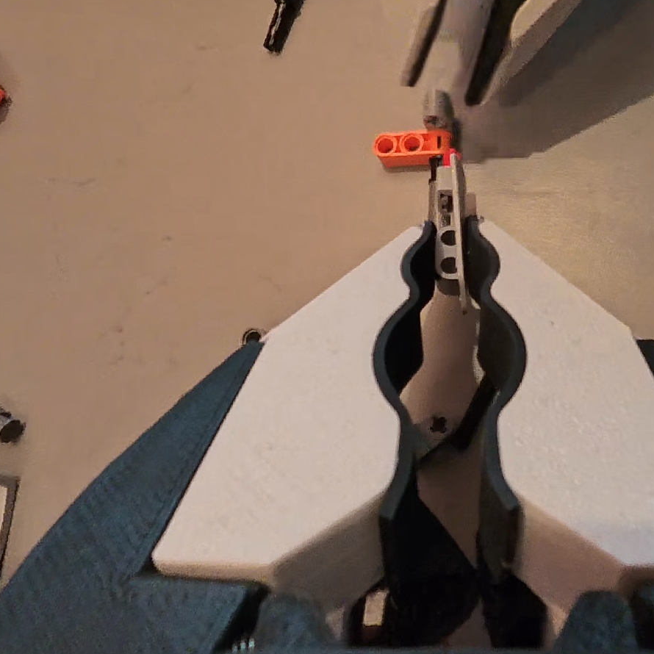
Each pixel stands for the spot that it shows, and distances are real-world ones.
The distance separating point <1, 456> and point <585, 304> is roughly 0.19 meters.
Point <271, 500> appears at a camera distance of 0.07 meters.
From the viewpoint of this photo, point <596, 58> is 0.16 meters away.
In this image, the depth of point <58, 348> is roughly 0.21 meters.
